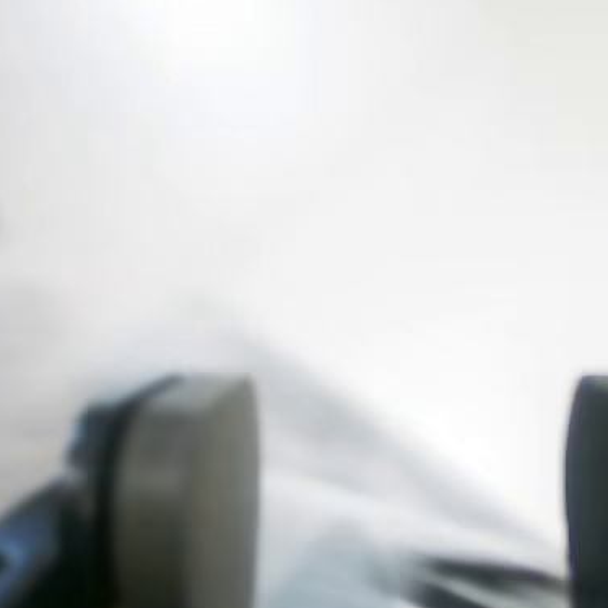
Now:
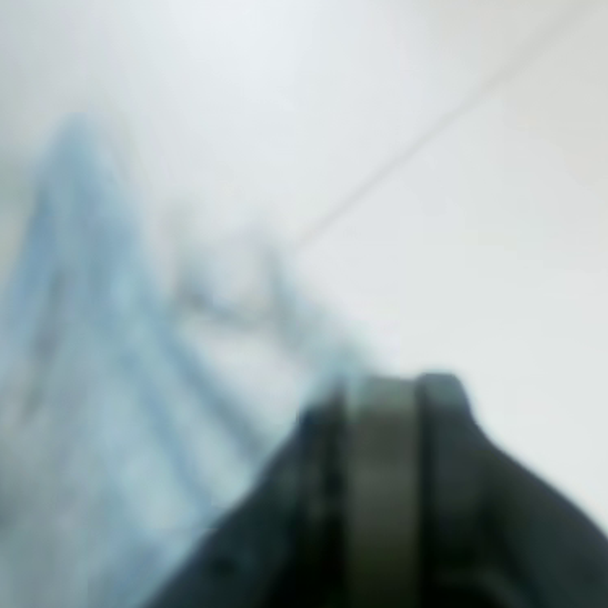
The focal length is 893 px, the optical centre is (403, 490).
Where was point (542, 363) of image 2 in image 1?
[535, 318]
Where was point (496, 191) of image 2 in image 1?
[480, 155]
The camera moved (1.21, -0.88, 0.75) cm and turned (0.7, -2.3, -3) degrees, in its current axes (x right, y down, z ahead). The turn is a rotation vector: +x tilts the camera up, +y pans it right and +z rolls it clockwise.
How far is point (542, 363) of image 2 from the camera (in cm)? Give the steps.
Match in image 1: (535, 318)
Lens distortion: small
Without the rotation = (535, 318) rotated by (-0.7, 2.3, 3) degrees = (580, 336)
Shift in x = 580 - 542 = 38 px
Pixels from centre = 580 - 403 = 177 px
Depth = (focal length · move right - pixels from centre · move ahead) / shift = (893 · 1.21 - 177 · 0.75) / 38 = (1080.53 - 132.75) / 38 = 947.78 / 38 = 24.9 cm
